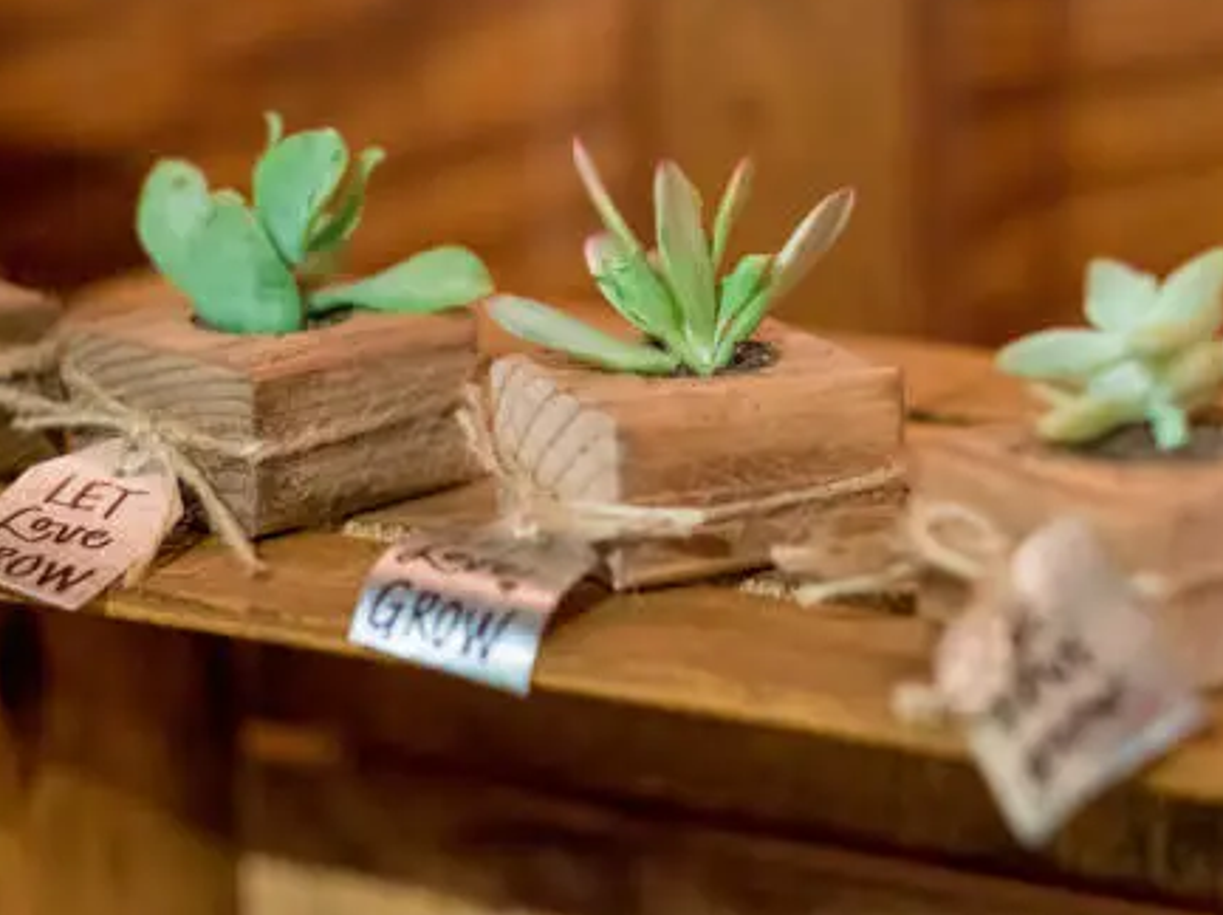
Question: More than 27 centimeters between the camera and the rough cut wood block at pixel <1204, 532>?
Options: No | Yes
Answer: Yes

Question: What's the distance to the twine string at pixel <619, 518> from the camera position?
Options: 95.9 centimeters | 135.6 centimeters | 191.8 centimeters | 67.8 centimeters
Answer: 67.8 centimeters

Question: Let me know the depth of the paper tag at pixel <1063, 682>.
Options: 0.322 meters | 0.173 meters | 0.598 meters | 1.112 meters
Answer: 0.598 meters

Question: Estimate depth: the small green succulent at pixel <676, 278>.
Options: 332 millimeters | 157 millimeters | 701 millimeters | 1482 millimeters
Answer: 701 millimeters

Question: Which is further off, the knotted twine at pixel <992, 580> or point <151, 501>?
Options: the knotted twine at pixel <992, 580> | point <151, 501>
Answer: point <151, 501>

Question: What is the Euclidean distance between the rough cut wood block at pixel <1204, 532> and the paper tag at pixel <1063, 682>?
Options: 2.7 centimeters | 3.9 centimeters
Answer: 3.9 centimeters

